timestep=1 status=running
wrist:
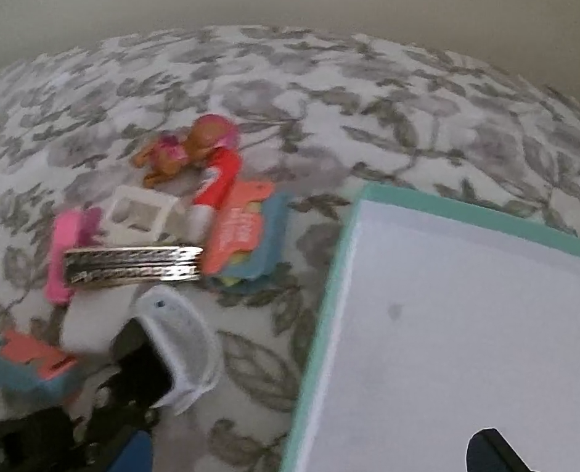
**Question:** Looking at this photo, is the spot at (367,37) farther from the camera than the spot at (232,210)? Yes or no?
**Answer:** yes

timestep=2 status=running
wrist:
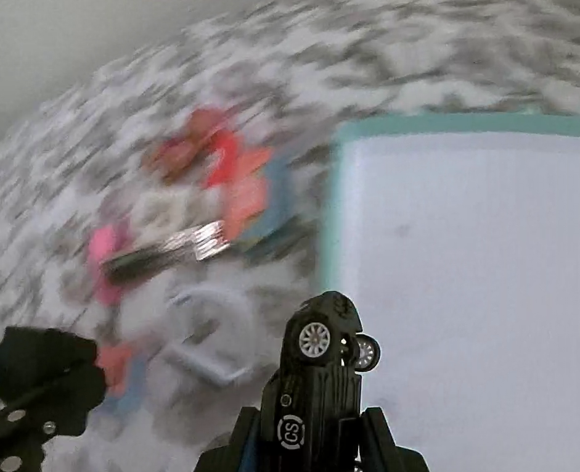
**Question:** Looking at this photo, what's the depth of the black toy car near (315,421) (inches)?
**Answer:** The camera depth at the black toy car near (315,421) is 3.6 inches.

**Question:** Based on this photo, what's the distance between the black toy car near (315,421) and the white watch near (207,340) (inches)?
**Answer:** Between the black toy car near (315,421) and the white watch near (207,340), the distance is 5.4 inches.

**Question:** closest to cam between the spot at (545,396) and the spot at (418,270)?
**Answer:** Between the spot at (545,396) and the spot at (418,270), the one that comes first in depth is the spot at (545,396).

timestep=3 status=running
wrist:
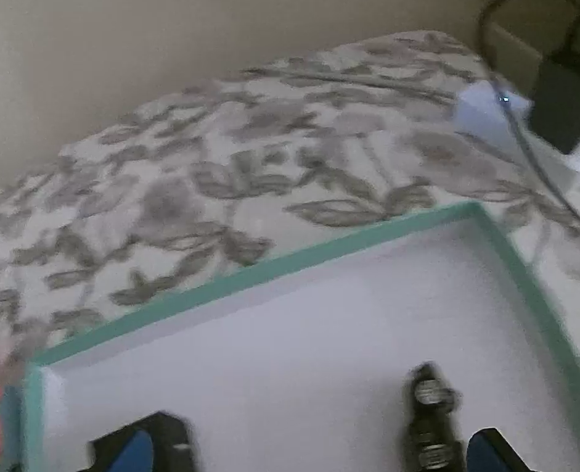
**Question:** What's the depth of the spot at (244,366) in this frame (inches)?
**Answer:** The distance from the camera to the spot at (244,366) comes out to 7.5 inches.

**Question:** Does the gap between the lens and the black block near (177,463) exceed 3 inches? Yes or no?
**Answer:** yes

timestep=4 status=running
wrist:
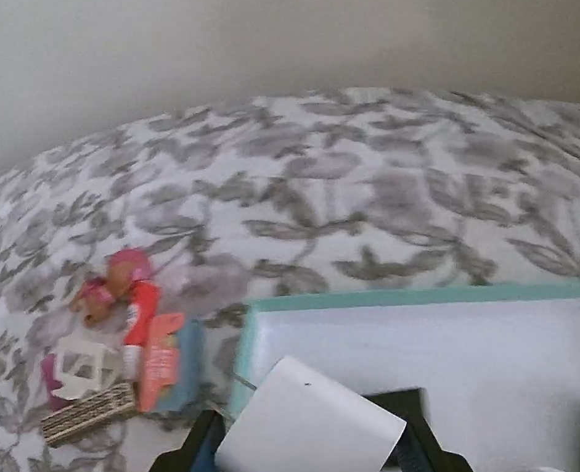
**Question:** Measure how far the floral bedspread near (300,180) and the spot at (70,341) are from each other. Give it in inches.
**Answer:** Going straight from the floral bedspread near (300,180) to the spot at (70,341) covers 8.9 inches.

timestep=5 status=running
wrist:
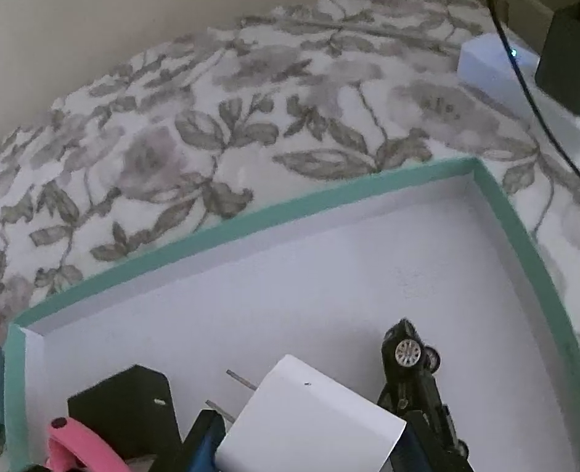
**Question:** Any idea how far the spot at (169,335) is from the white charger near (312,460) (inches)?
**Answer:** The actual distance between the spot at (169,335) and the white charger near (312,460) is close to 5.0 inches.

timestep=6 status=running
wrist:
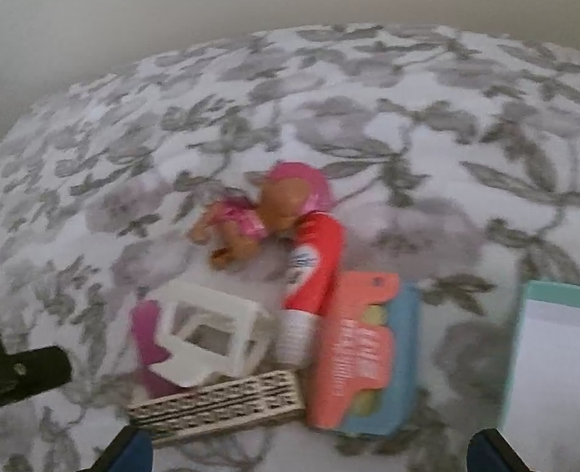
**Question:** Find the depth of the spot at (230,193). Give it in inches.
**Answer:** The spot at (230,193) has a depth from the camera of 9.8 inches.

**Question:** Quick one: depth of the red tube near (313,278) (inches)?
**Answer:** The distance from the camera to the red tube near (313,278) is 6.7 inches.

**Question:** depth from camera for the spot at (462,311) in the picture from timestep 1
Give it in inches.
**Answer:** From where the picture was taken, the spot at (462,311) in the picture from timestep 1 is about 7.6 inches away.

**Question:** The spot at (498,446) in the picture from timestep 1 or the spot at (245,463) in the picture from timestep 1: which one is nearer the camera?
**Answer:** Comparing how far the spot at (498,446) in the picture from timestep 1 and the spot at (245,463) in the picture from timestep 1 are from the camera, the nearer is the spot at (498,446) in the picture from timestep 1.

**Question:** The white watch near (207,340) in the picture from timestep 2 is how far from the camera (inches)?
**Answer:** From the lens, the white watch near (207,340) in the picture from timestep 2 is about 8.5 inches away.

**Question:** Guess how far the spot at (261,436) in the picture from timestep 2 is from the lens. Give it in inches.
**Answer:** The depth of the spot at (261,436) in the picture from timestep 2 is 3.9 inches.

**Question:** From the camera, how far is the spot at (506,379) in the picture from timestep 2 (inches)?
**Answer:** The depth of the spot at (506,379) in the picture from timestep 2 is 5.8 inches.

